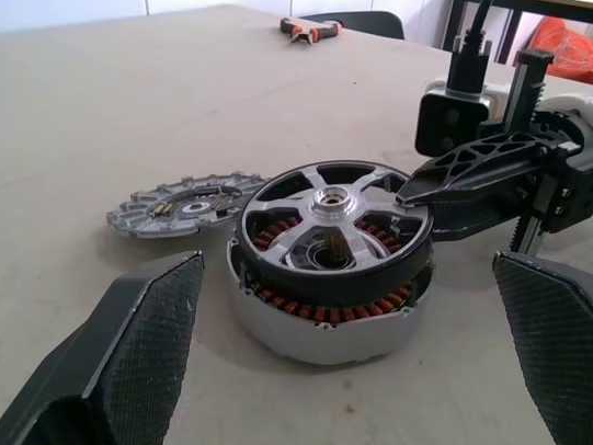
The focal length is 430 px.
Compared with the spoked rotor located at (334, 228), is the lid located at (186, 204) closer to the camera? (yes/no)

No.

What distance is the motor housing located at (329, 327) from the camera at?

Roughly 15.5 centimeters.

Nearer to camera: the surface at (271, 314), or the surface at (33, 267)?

The surface at (271, 314).

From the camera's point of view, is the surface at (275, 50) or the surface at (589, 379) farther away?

The surface at (275, 50).

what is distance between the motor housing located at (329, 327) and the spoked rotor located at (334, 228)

Roughly 4.0 centimeters.

